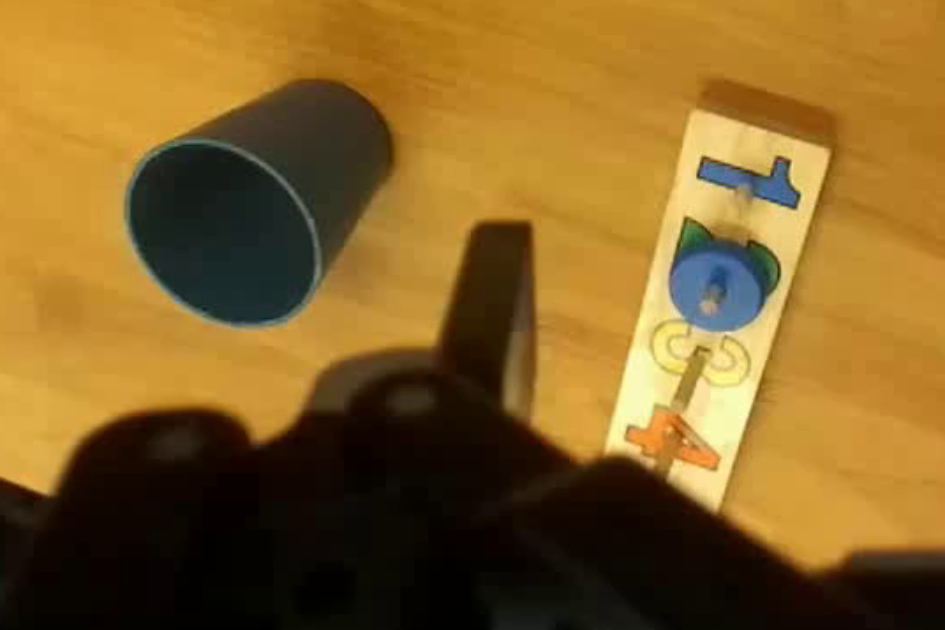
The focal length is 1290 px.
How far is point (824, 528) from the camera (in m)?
0.540
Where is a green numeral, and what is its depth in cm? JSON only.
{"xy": [767, 265], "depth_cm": 48.8}
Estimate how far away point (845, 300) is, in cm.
49.8
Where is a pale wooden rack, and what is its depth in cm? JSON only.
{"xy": [730, 403], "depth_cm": 52.0}
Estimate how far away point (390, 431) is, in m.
0.109
